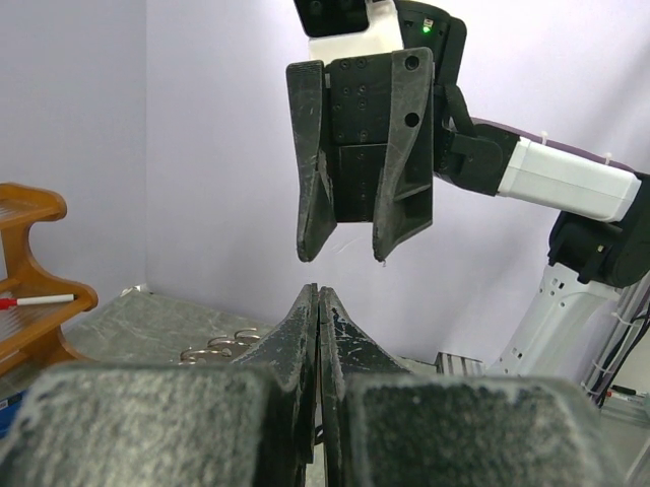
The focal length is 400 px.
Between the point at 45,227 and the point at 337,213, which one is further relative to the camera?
the point at 45,227

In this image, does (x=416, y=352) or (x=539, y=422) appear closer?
(x=539, y=422)

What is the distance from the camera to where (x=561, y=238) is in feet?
1.496

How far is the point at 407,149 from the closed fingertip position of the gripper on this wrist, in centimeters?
9.9

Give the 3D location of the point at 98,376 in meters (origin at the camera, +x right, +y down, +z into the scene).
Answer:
(-0.019, 0.011, 0.034)

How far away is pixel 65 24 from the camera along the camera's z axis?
61.3cm

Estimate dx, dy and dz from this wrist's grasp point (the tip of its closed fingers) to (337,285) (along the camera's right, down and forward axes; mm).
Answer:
(28, 67, 717)

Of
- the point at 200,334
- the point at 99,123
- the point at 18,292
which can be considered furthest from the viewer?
the point at 200,334

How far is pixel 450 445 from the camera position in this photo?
1.19 inches

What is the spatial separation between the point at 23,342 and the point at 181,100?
1.745 ft

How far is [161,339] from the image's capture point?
772 mm

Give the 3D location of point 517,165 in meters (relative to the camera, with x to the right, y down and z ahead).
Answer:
(0.177, -0.074, 0.362)

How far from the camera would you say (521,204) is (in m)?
0.733

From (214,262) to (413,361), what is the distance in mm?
494

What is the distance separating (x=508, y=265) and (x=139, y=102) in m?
0.807

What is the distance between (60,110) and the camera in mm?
636

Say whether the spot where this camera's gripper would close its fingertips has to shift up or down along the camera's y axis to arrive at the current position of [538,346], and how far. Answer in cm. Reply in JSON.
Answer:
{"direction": "down", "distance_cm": 10.7}

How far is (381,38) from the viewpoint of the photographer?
24.3 centimetres

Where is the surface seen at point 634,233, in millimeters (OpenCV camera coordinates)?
(319, -13, 405)

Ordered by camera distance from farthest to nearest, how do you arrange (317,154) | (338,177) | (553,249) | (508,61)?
(508,61) > (553,249) > (338,177) > (317,154)

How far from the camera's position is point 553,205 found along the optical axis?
1.313 ft

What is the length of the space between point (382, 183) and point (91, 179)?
712 mm

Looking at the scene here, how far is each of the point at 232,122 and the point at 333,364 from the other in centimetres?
79.1

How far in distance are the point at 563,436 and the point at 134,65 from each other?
2.975ft

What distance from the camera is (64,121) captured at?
2.131 feet

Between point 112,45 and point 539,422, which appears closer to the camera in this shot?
point 539,422

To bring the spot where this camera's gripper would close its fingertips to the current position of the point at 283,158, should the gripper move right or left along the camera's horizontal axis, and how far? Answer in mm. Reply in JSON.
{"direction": "left", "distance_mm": 82}
